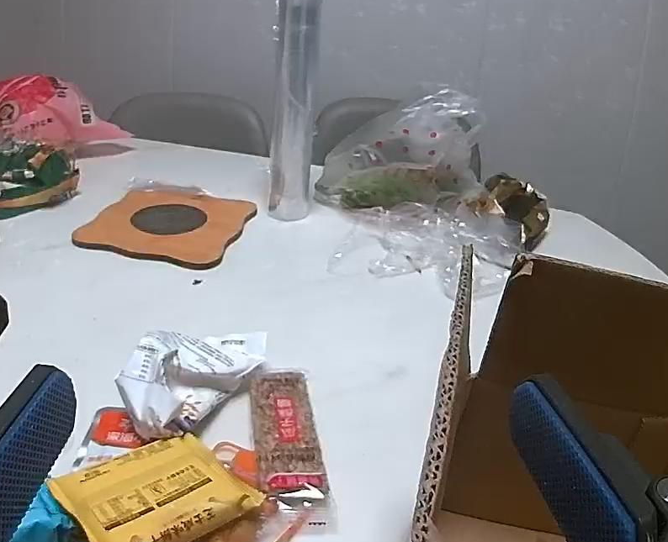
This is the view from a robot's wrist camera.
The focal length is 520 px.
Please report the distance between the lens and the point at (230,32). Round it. 1.15 metres.
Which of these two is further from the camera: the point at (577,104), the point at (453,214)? The point at (577,104).
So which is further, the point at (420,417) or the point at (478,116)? The point at (478,116).
